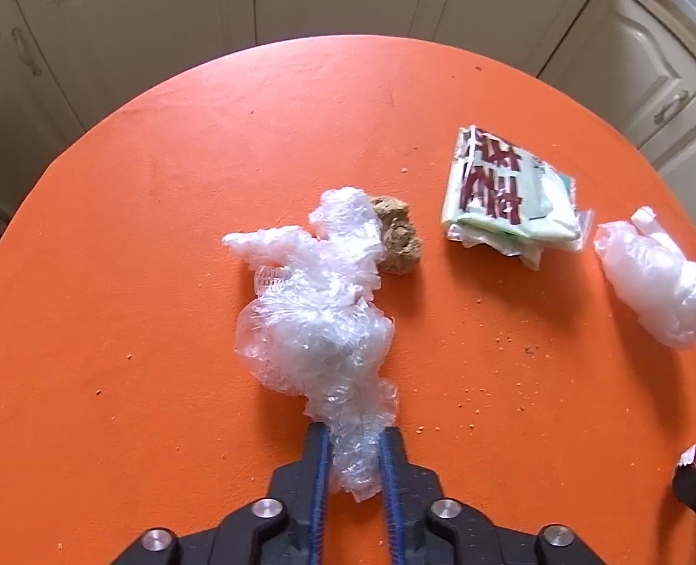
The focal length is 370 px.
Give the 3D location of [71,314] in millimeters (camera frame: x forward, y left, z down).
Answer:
(129, 121, 8)

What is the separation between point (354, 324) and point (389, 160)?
0.312 feet

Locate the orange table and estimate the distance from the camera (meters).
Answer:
(112, 297), 0.134 meters

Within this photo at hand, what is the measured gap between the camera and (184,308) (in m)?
0.14

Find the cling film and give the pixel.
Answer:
(317, 314)

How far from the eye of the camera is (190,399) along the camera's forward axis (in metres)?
0.12

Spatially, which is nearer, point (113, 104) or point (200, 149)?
point (200, 149)

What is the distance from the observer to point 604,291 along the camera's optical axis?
0.547 feet

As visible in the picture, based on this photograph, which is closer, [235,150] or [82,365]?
[82,365]

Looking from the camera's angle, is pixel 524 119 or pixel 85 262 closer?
pixel 85 262

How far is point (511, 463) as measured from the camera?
12.9 cm

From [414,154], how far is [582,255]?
105 mm

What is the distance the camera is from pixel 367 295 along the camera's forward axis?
0.13m

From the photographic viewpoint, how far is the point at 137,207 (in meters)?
0.15

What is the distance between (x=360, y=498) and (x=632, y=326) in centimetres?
17.3

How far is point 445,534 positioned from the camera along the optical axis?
0.06 m

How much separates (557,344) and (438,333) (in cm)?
6.2

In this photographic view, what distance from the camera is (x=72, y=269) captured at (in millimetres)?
137

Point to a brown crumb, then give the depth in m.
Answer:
(398, 234), 0.140 m

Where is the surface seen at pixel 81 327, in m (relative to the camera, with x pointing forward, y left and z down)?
(0.128, 0.114, 0.014)
